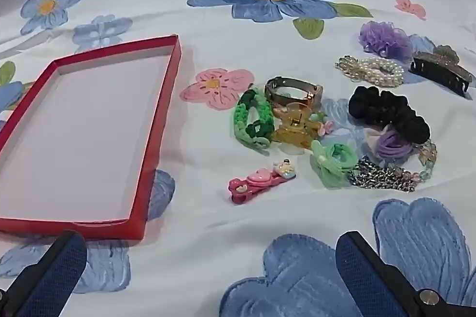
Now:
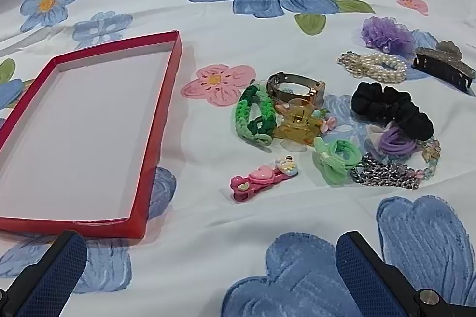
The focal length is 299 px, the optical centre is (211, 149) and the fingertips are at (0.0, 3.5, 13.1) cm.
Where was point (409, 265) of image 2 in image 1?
[406, 266]
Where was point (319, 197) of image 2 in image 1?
[316, 199]
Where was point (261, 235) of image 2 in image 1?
[259, 237]
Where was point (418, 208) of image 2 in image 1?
[415, 210]
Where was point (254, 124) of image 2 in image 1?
[252, 128]
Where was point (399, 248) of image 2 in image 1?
[395, 249]
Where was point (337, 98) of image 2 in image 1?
[335, 101]
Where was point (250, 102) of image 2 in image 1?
[248, 105]
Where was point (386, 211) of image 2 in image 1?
[383, 213]
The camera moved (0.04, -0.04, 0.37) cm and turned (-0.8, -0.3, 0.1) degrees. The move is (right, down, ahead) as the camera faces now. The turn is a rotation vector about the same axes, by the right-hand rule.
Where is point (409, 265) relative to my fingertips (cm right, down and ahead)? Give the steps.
Match in image 1: (406, 266)
Lens distortion: too large to triangulate
Depth by eye: about 15.4 cm
Right of the camera: about 13.1 cm
Down from the camera: about 7.7 cm
Offset = (right, down, depth) - fingertips = (13.1, 7.7, 15.4) - (0.0, 3.5, 13.1) = (13.1, 4.2, 2.3) cm
Between the fingers? no
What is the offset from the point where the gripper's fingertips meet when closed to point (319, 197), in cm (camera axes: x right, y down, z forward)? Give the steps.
Match in image 1: (316, 199)
Lens distortion: small
Without the rotation = (316, 199) rotated by (0.8, 0.3, -0.1) degrees = (318, 195)
Parallax in y = 195 - 197 = -2 px, too small to triangulate
Depth by eye: about 19.7 cm
Right of the camera: about 7.5 cm
Down from the camera: about 3.4 cm
Offset = (right, down, depth) - fingertips = (7.5, 3.4, 19.7) - (0.0, 3.5, 13.1) = (7.5, -0.1, 6.6) cm
Between the fingers? no
